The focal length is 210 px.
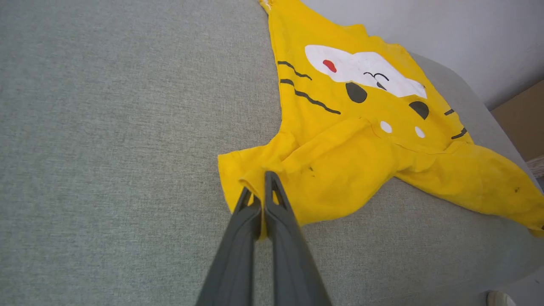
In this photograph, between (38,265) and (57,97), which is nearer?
(38,265)

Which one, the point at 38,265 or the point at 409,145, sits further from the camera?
the point at 409,145

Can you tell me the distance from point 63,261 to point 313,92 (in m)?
0.262

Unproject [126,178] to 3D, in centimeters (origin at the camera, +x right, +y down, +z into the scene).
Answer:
(-10.8, 2.2, 15.7)

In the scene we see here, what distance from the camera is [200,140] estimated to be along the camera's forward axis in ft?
0.607

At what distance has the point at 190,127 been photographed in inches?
7.36

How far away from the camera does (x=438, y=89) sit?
0.397 meters

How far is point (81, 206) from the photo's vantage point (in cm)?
14.2

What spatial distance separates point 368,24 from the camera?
577 millimetres

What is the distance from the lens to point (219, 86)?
0.215 meters

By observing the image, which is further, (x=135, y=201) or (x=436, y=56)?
(x=436, y=56)

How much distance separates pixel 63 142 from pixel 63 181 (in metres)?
0.031

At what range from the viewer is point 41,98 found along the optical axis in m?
0.160

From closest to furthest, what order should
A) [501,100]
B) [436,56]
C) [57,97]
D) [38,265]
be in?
[38,265] → [57,97] → [436,56] → [501,100]

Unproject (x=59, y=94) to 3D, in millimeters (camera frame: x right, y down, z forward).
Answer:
(-173, -45, 165)

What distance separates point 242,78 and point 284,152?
0.335 ft

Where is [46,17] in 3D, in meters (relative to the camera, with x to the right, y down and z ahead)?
(-0.230, -0.135, 0.199)

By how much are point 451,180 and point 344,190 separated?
0.542ft

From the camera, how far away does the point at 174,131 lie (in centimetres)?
18.1

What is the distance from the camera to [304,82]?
257 millimetres

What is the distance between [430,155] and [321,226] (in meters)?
0.161

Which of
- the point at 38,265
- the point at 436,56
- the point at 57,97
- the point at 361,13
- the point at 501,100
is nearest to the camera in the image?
the point at 38,265

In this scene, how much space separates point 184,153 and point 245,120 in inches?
2.57
